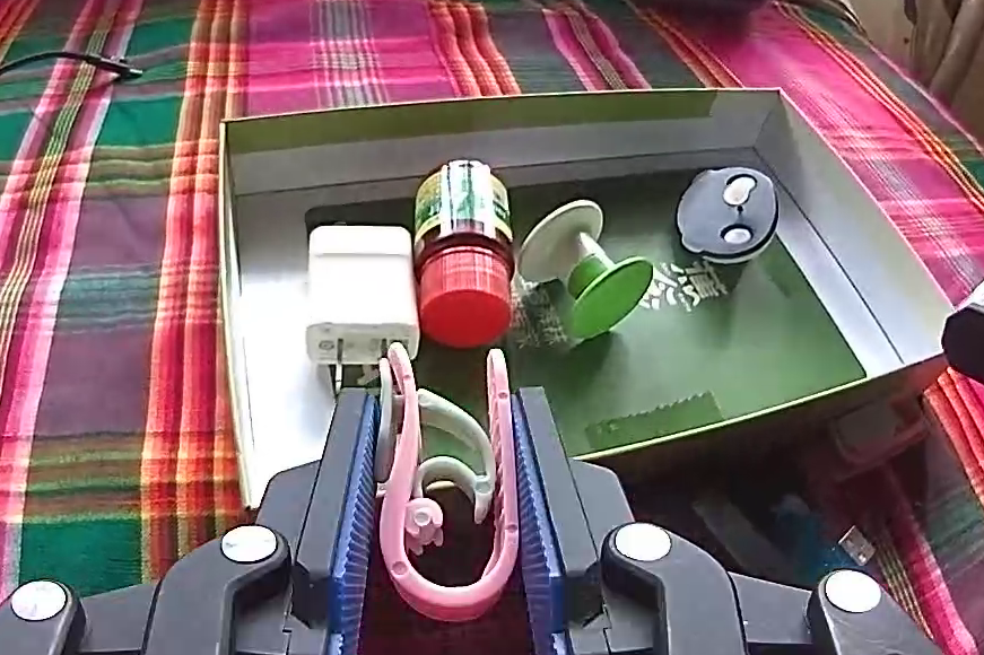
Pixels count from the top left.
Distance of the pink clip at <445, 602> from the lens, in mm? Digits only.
101
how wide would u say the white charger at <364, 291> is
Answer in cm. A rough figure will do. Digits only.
3
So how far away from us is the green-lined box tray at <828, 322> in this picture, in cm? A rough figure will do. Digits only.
24
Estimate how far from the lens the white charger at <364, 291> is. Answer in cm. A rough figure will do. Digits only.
20
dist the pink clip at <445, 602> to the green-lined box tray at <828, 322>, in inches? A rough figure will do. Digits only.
8
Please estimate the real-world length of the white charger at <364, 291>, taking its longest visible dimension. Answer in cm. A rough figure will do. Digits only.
4
